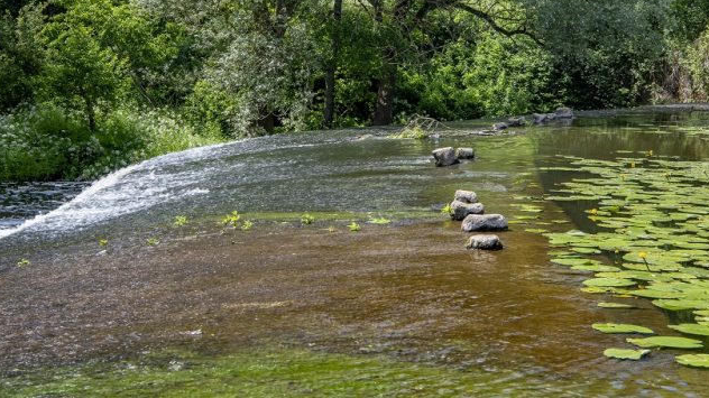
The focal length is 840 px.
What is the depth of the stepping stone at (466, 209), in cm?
753.5
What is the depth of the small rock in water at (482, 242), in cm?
636.7
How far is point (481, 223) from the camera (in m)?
6.98
